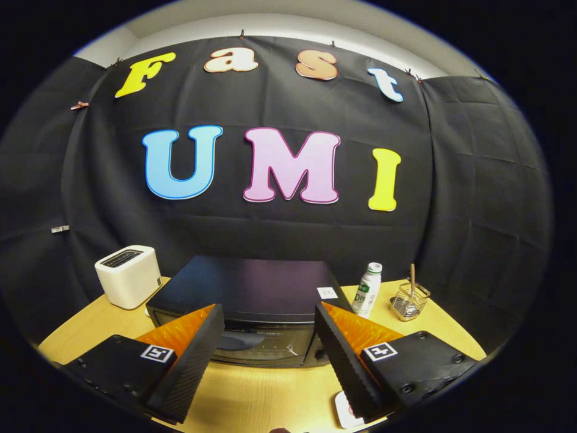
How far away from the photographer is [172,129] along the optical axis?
0.616m

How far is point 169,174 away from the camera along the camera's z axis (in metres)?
0.644

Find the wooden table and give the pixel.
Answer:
(255,397)

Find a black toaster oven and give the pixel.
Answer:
[249,288]

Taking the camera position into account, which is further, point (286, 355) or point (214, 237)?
point (214, 237)

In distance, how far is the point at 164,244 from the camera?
678 mm

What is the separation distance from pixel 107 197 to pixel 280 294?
85.7 cm

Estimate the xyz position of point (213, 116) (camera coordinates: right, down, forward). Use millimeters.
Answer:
(-285, -459, 642)

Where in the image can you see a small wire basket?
(409, 299)

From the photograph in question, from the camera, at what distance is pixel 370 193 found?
794 mm

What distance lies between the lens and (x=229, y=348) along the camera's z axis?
0.198m

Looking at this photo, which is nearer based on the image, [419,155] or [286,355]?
[286,355]

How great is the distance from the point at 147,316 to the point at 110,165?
73.3cm

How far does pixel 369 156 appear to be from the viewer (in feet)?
2.536

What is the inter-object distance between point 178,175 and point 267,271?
55.3cm

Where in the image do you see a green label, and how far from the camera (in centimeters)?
(366,288), 43.8 centimeters

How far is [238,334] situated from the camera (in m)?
0.216

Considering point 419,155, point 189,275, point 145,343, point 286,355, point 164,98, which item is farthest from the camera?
point 419,155

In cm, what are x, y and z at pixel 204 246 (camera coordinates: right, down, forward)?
(-32.5, 13.4, 70.8)

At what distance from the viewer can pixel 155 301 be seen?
0.225 meters

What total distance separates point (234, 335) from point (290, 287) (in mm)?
142

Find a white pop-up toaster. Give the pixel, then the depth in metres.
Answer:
[128, 276], 0.373 metres
